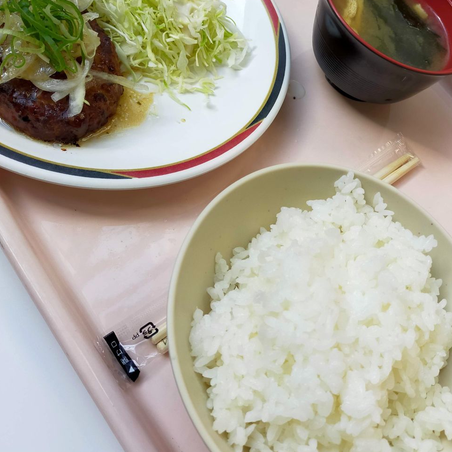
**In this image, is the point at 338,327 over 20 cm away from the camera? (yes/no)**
Yes

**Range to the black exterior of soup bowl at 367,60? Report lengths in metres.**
~0.440 m

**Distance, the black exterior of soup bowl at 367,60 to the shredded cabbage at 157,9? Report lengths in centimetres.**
~15.3 cm

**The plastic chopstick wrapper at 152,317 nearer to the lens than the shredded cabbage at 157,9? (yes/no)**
Yes

